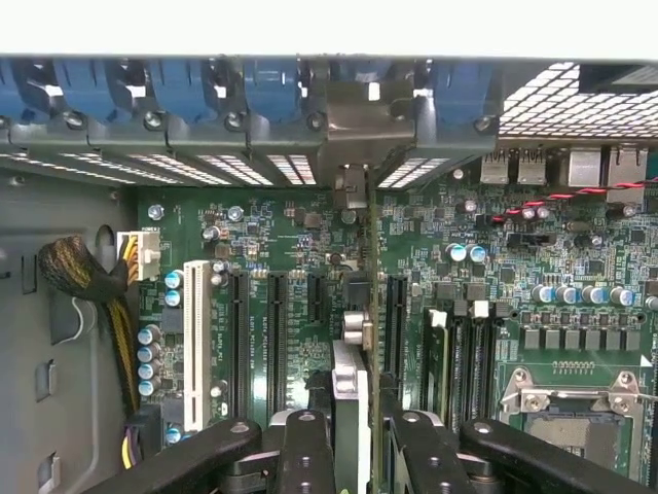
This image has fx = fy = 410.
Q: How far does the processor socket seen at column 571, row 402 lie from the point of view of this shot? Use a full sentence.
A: Looking through the camera, the processor socket seen at column 571, row 402 is about 21.2 centimeters away.
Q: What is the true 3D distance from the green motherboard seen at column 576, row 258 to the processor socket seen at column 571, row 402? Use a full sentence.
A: A string stretched from the green motherboard seen at column 576, row 258 to the processor socket seen at column 571, row 402 would measure 7.6 centimeters.
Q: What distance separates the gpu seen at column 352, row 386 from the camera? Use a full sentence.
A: By my estimate, the gpu seen at column 352, row 386 is 13.4 centimeters from the camera.
